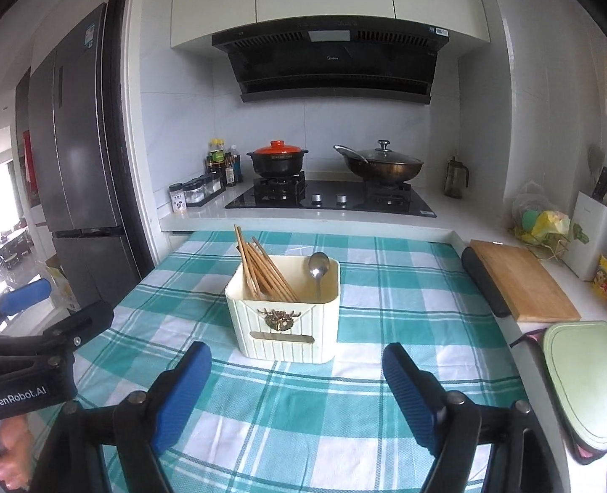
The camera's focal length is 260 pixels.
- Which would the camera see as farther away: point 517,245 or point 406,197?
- point 406,197
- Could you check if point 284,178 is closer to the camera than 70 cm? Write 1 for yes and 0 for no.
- 0
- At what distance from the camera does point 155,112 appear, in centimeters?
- roughly 76.7 cm
